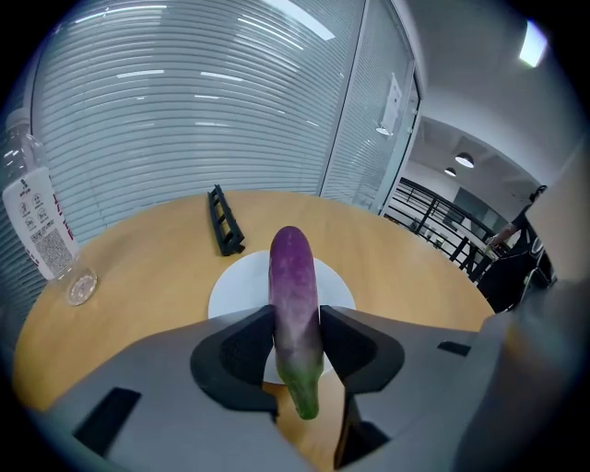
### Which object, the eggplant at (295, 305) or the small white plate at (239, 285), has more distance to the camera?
I'd go with the small white plate.

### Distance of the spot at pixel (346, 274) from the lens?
The depth is 230 mm.

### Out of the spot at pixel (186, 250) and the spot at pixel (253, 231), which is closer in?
The spot at pixel (186, 250), by the look of it.

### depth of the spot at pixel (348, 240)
Approximately 322 mm.

